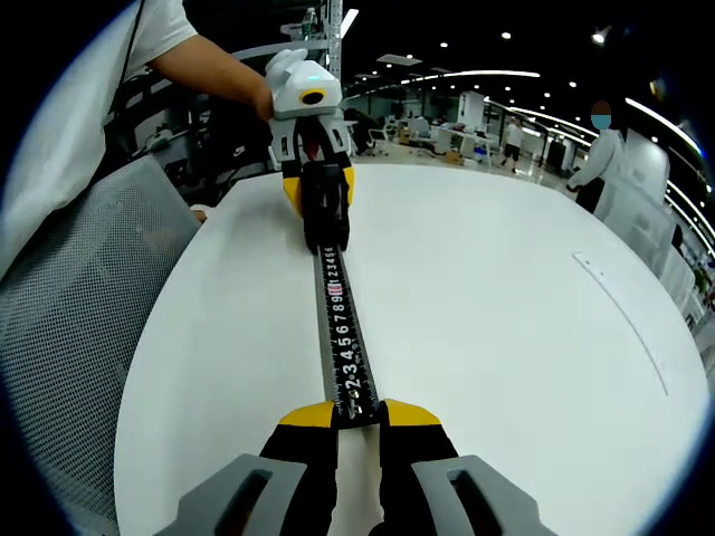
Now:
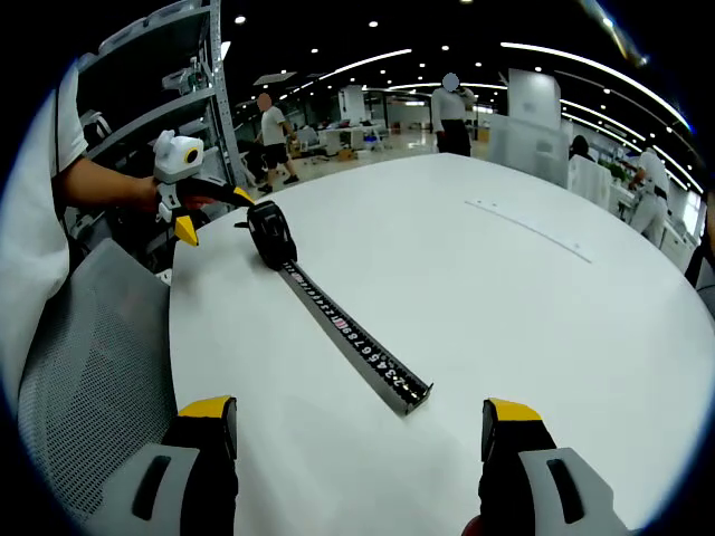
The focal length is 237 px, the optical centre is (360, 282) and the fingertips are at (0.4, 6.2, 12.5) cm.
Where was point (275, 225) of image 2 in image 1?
[327, 193]
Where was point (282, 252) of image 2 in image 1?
[326, 230]
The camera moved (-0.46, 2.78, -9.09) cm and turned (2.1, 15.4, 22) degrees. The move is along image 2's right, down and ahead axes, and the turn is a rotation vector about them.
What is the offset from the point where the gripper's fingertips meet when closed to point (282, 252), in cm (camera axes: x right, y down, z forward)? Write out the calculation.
In image 1: (326, 230)
Lens distortion: too large to triangulate
Depth by eye ~ 31.1 cm
Right of the camera ~ -10.7 cm
Down from the camera ~ -4.0 cm
Offset = (right, down, depth) - fingertips = (-10.7, -4.0, 31.1) - (0.4, 6.2, 12.5) = (-11.1, -10.2, 18.6) cm
Would the fingertips close on that exact spot? no
